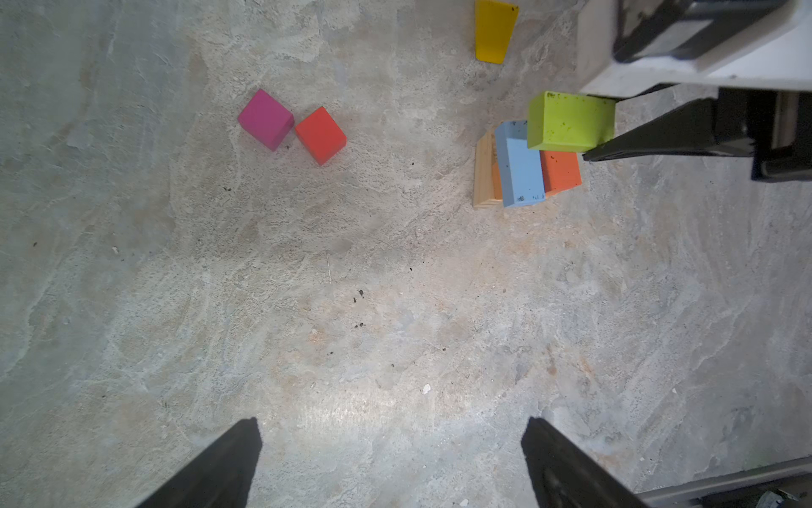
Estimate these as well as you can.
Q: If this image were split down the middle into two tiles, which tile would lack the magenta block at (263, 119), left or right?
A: right
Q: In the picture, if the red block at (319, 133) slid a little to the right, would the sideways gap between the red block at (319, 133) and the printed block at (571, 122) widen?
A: no
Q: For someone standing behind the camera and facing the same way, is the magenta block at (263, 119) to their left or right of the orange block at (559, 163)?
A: left
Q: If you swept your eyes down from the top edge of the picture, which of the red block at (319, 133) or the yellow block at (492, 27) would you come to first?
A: the yellow block
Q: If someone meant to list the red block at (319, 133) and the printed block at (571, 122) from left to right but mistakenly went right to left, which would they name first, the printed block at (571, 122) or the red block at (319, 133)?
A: the printed block
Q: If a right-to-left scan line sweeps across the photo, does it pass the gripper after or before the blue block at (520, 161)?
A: after
